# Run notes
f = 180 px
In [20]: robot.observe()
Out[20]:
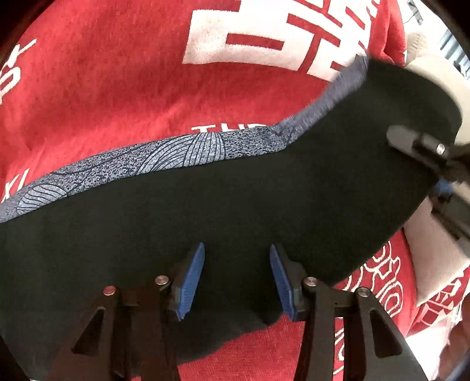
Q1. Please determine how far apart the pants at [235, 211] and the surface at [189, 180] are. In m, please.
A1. 0.04

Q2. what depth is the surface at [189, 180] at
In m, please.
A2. 0.14

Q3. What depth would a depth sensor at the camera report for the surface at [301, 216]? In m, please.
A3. 0.13

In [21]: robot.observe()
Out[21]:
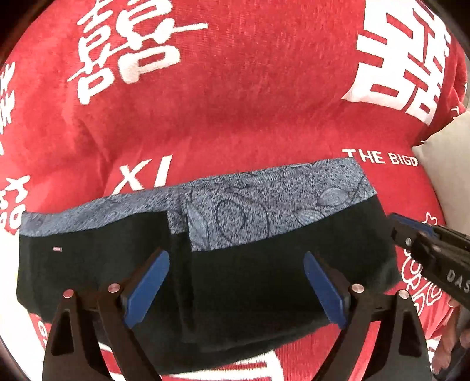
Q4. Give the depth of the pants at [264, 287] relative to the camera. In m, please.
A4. 0.13

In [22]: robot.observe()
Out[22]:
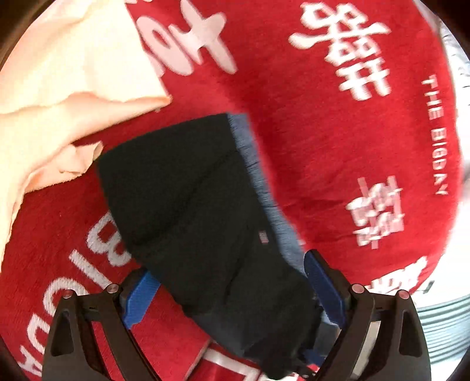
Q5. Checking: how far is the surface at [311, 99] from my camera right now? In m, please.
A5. 0.23

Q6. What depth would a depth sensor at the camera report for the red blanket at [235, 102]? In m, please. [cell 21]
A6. 0.20

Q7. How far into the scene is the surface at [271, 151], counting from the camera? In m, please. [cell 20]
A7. 0.17

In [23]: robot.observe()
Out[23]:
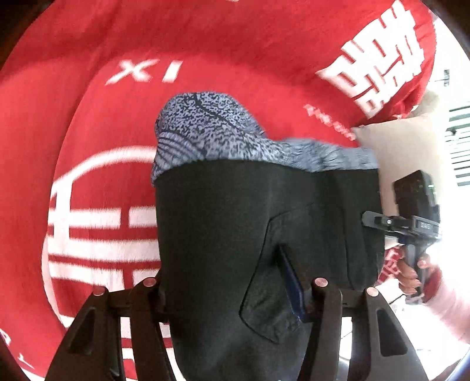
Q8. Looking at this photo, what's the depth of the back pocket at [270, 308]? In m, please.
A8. 0.09

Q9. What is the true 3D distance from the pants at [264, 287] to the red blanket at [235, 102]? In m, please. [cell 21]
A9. 0.20

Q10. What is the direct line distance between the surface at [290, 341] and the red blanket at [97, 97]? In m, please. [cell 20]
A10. 0.31

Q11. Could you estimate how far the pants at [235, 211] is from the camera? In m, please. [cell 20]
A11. 0.13

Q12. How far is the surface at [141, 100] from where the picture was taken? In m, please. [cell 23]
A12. 0.17

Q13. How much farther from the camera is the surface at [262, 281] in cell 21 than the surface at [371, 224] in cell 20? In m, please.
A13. 0.04

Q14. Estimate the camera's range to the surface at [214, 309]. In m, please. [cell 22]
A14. 0.13

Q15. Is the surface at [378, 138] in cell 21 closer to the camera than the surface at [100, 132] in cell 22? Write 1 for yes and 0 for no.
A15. 0

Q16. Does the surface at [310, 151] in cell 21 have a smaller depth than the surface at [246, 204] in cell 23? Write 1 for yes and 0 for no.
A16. 0

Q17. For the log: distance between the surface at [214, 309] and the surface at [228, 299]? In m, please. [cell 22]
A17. 0.02

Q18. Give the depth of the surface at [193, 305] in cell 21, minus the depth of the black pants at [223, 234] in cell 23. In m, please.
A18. 0.06

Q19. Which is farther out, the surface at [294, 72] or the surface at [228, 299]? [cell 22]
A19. surface at [294, 72]

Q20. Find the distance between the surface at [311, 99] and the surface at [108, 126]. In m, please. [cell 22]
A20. 0.26

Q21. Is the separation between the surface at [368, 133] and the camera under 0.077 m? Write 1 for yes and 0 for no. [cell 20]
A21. 0

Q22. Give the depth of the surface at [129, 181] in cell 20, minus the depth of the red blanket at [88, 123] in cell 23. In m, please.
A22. -0.02

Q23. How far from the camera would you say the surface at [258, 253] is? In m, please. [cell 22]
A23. 0.20

